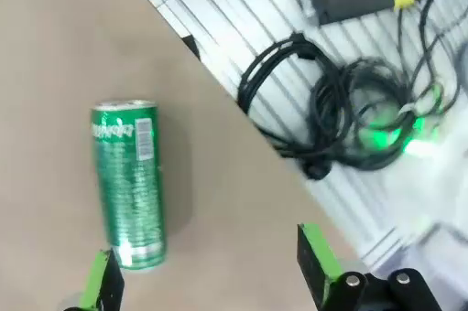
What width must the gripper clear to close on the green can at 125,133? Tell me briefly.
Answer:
My estimate is 4.4 cm.
